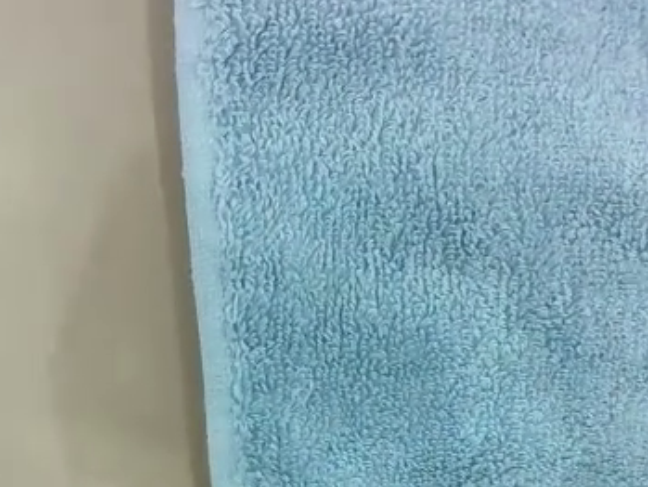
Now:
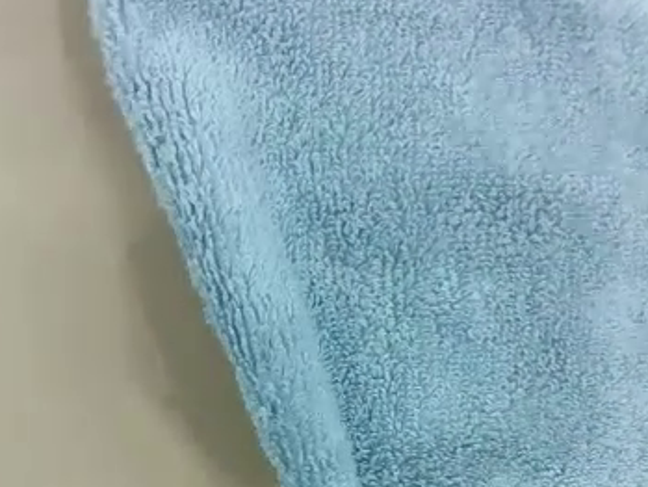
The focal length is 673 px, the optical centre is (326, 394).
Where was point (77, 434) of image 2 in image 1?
[144, 439]
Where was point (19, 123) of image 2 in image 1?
[99, 109]
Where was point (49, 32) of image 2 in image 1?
[135, 14]
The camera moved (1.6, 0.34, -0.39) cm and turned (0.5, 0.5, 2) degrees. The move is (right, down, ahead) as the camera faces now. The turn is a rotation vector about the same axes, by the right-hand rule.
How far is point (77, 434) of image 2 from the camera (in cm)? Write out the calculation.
Match in image 1: (144, 439)
Lens distortion: too large to triangulate
Depth ≈ 14.4 cm
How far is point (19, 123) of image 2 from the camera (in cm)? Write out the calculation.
Match in image 1: (99, 109)
Lens distortion: too large to triangulate
Depth ≈ 11.8 cm
